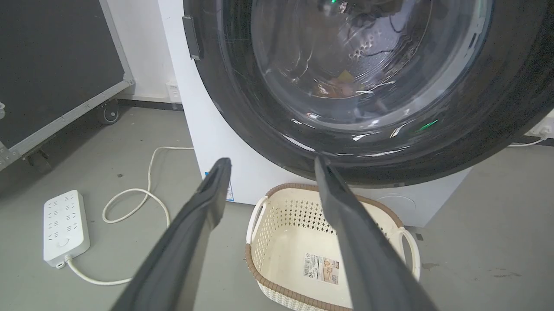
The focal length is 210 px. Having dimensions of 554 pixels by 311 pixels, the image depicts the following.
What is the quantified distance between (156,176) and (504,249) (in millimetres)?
1080

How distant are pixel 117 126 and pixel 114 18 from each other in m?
0.488

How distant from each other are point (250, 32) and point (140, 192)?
2.053 ft

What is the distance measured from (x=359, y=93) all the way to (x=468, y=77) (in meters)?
0.159

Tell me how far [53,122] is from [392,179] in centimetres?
106.9

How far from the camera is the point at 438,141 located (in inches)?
13.15

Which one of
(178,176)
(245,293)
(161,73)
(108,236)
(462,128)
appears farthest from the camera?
(161,73)

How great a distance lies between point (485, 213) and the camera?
0.623 metres

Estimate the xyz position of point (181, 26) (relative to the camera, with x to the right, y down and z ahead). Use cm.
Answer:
(-15.4, -20.4, 34.1)

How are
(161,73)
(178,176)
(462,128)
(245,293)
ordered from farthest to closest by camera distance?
(161,73)
(178,176)
(245,293)
(462,128)

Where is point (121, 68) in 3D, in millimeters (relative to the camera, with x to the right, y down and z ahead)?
(-732, -394, 987)

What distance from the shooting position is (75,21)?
0.743m

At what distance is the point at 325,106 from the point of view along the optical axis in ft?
1.349

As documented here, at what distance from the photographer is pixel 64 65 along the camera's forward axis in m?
0.732

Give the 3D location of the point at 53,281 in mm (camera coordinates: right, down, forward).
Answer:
(-532, 315, 474)

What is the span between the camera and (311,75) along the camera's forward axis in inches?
15.54

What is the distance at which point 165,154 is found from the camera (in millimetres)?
846

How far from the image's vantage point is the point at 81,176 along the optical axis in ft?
2.461

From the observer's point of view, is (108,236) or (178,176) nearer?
(108,236)

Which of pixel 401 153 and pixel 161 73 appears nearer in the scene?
pixel 401 153

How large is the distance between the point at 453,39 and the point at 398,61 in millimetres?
77

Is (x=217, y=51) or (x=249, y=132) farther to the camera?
(x=249, y=132)

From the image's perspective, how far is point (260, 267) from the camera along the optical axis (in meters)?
0.462
